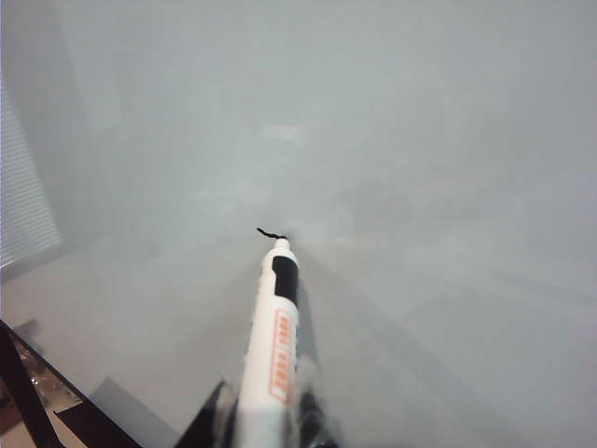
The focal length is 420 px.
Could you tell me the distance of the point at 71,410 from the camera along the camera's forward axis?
0.536m

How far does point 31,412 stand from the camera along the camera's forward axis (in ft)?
2.922

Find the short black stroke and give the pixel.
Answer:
[270,233]

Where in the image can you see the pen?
(273, 345)
